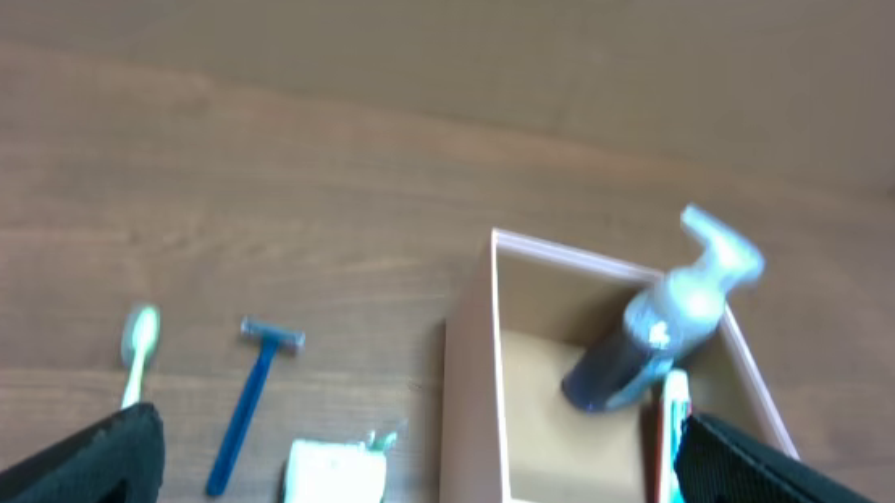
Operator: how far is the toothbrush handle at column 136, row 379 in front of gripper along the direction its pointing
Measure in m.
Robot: roughly 0.171 m
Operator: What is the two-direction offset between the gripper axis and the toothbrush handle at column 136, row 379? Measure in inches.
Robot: left 6.7 in; down 5.3 in
